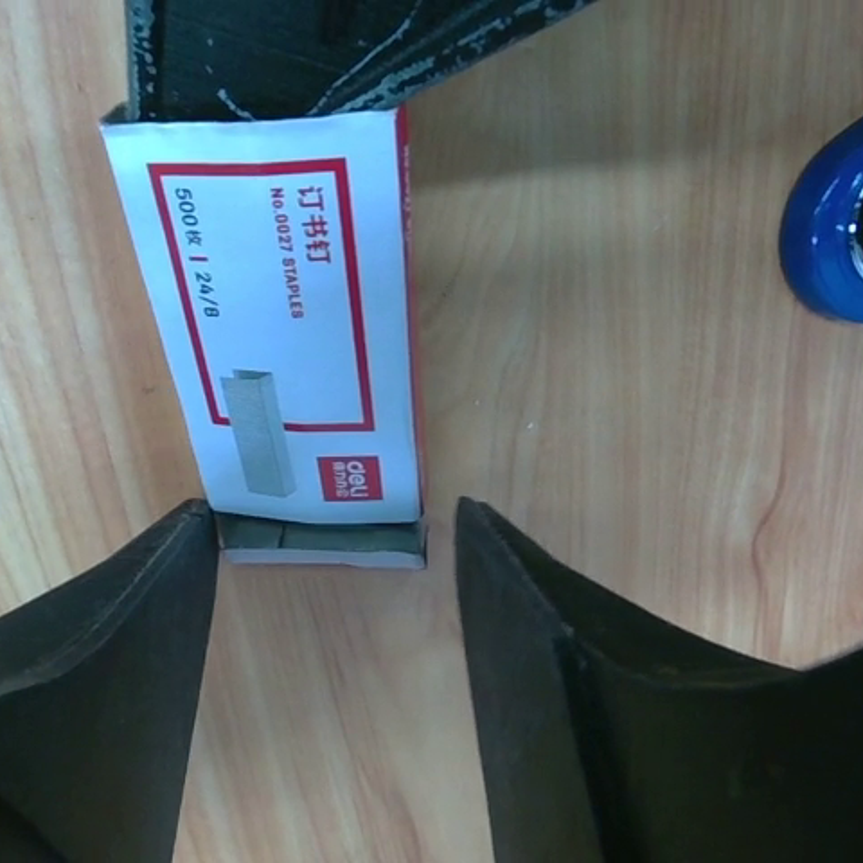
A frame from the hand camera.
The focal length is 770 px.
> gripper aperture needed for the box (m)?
The box: about 0.037 m.
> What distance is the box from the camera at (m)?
0.098 m or so.
